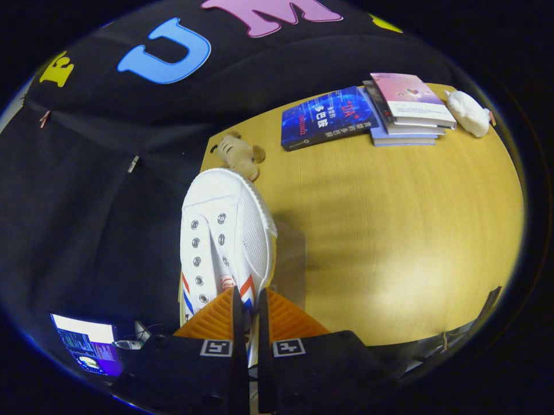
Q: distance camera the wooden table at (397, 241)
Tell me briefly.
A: Close to 30.4 centimetres.
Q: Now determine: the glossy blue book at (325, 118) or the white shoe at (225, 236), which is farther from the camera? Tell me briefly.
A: Looks like the glossy blue book.
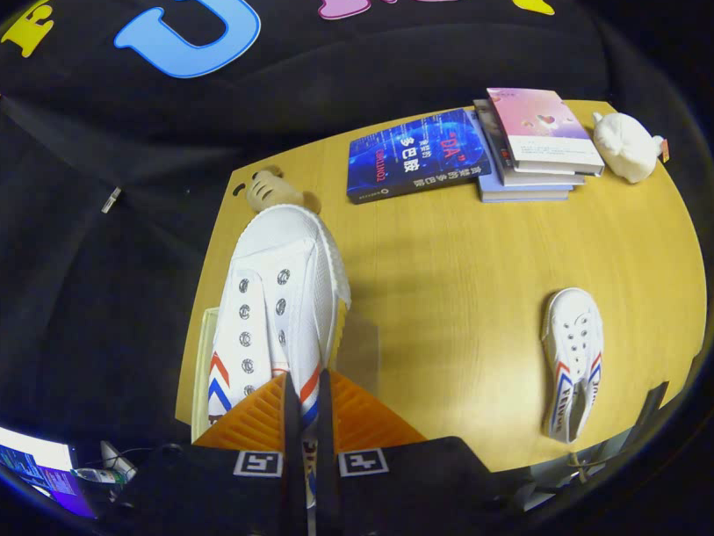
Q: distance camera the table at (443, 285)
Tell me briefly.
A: Close to 42.5 centimetres.
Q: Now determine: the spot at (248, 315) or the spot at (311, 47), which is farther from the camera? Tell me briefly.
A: Looks like the spot at (311, 47).
